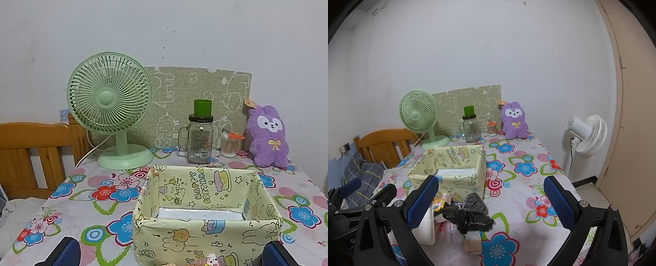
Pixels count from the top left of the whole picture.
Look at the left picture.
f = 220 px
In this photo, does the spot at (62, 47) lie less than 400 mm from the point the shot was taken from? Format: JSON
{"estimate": false}
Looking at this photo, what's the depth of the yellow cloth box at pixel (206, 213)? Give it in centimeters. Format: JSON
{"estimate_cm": 38.7}
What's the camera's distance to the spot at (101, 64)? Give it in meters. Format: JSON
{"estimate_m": 0.497}
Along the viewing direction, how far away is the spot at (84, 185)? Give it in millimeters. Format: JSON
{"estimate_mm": 516}
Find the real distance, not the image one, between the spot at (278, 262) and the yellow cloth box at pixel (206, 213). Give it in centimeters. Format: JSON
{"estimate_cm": 32.6}
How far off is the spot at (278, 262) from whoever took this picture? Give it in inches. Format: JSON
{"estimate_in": 3.0}
